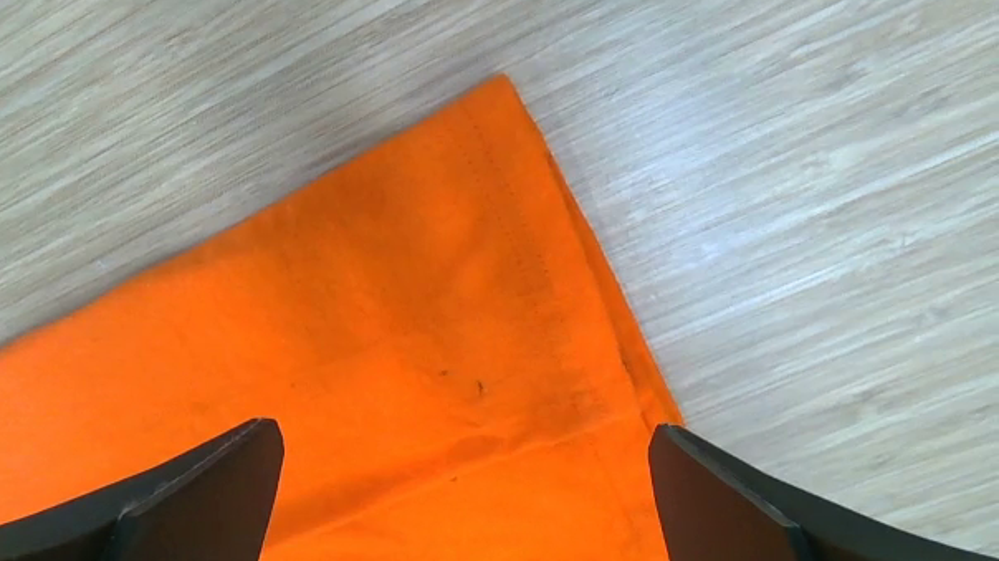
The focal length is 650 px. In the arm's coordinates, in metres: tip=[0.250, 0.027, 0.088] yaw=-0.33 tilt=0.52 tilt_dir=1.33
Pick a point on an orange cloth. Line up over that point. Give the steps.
Orange cloth: pixel (427, 320)
Where the gripper would land: (475, 339)
Gap right in the image ≈ -0.016 m
Gap up in the image ≈ 0.007 m
Image right, in the arm's axes = (cos(yaw), sin(yaw)) = (cos(-0.33), sin(-0.33)) = (0.946, -0.324)
Image up, in the arm's axes = (-sin(yaw), cos(yaw)) = (0.324, 0.946)
Move = gap right × image right + gap up × image up = -0.016 × (0.946, -0.324) + 0.007 × (0.324, 0.946) = (-0.013, 0.012) m
New position = tip + move = (0.250, 0.027) + (-0.013, 0.012) = (0.237, 0.039) m
Distance to move = √((-0.013)² + 0.012²) = 0.018 m
Already lined up (within 0.02 m)? 0.018 < 0.02, so yes
